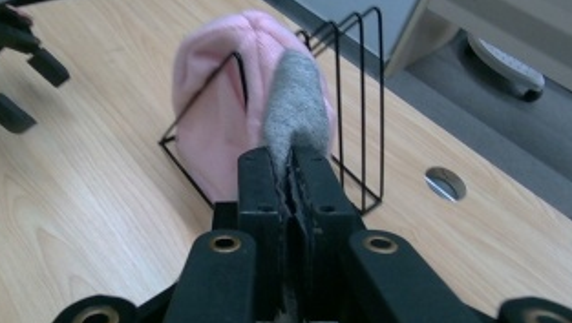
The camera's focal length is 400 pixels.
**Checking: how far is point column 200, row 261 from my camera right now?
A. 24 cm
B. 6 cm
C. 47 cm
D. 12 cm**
B

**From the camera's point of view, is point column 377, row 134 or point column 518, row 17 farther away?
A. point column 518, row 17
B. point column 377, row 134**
A

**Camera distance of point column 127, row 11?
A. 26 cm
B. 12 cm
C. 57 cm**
C

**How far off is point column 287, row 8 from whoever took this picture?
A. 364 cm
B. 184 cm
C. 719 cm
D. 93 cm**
B

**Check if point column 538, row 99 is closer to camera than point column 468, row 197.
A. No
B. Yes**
A

